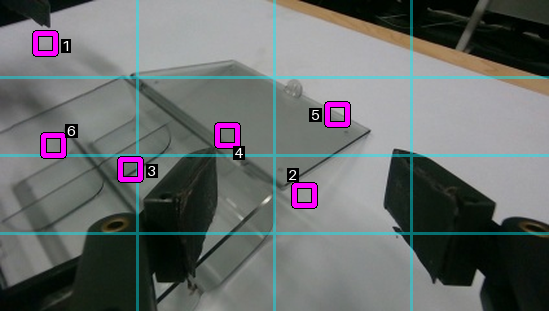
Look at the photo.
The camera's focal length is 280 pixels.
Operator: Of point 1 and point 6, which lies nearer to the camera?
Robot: point 6
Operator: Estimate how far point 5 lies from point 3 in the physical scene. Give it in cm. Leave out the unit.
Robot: 19.1
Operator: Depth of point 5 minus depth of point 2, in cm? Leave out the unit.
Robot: 6.1
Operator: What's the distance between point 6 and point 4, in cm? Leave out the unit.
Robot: 14.2
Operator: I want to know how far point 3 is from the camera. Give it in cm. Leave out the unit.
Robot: 22.9
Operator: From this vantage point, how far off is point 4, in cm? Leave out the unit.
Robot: 25.7
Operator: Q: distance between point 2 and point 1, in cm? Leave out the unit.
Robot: 41.8
